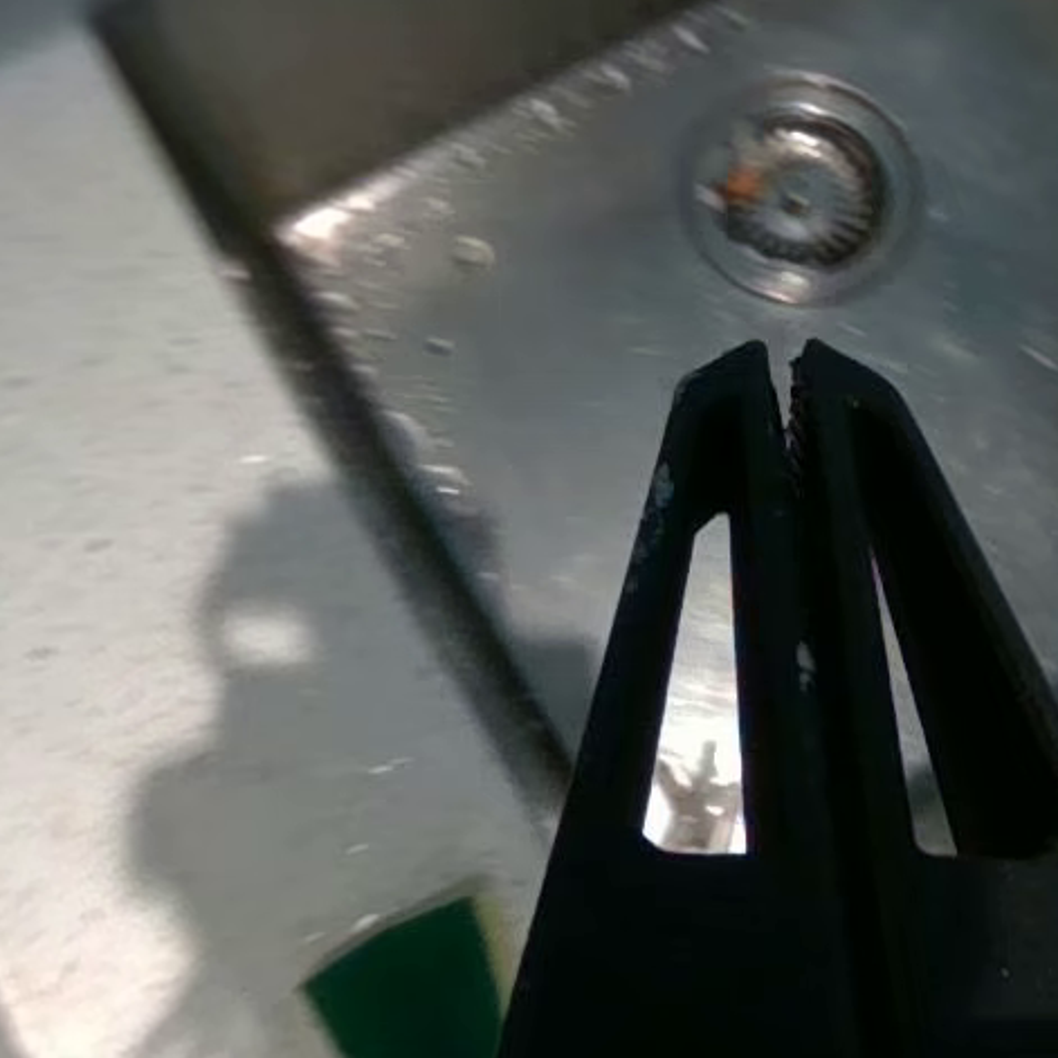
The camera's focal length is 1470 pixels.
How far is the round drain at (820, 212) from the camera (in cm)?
73.8
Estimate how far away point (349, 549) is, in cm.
42.4
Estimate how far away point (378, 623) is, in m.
0.42
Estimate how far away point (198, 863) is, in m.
0.39
